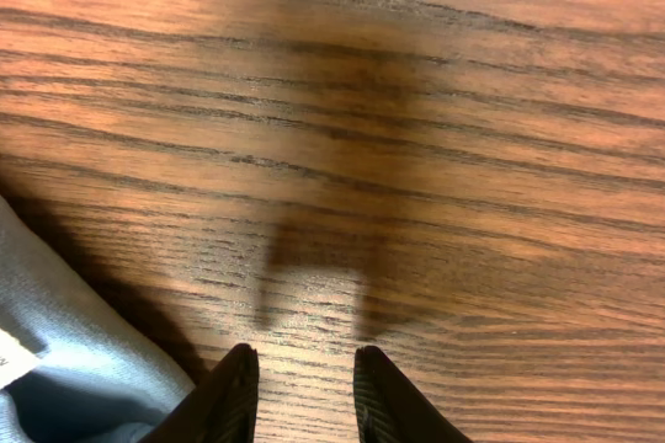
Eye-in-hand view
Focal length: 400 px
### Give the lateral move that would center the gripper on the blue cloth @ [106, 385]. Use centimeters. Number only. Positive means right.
-5.3

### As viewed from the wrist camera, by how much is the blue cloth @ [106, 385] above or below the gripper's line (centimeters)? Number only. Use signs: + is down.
+1.4

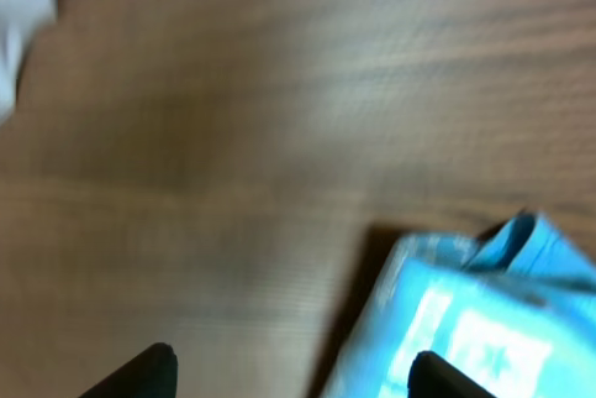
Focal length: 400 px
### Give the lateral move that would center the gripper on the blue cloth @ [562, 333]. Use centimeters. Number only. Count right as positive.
+12.8

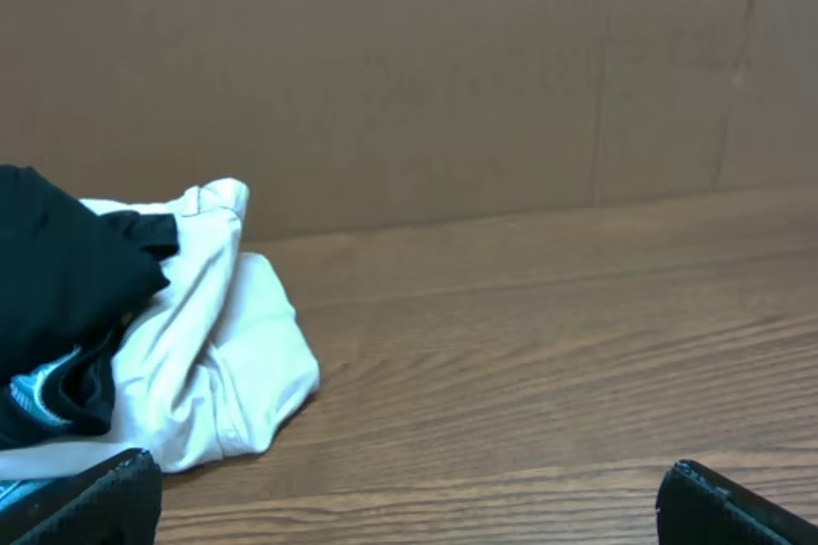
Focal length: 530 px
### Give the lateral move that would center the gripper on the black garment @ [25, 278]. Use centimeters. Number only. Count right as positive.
-22.5

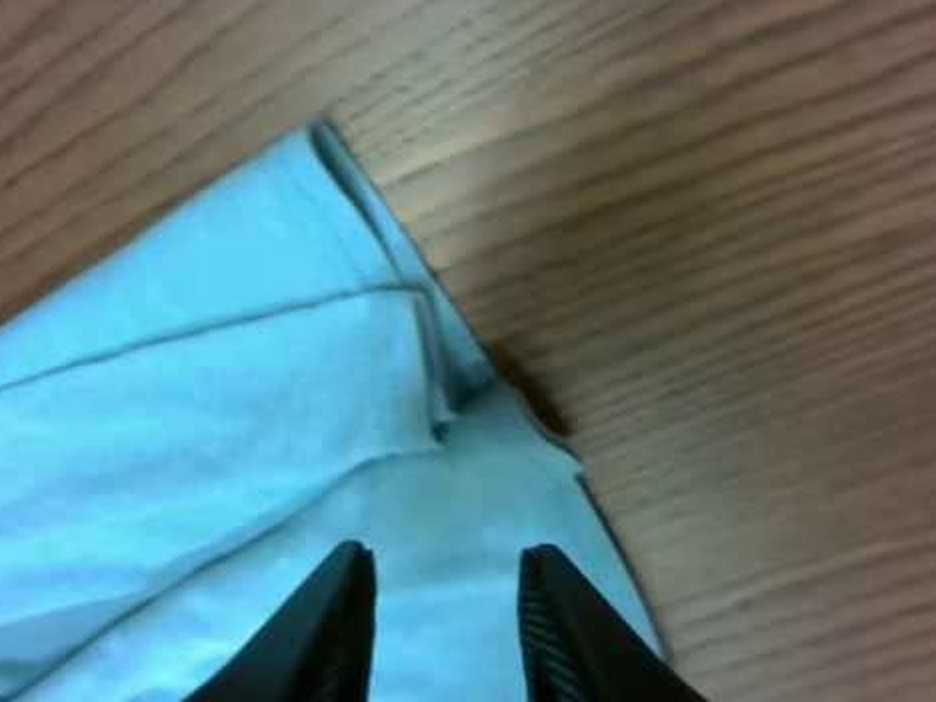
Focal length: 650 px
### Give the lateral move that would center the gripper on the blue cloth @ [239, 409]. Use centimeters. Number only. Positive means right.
-6.6

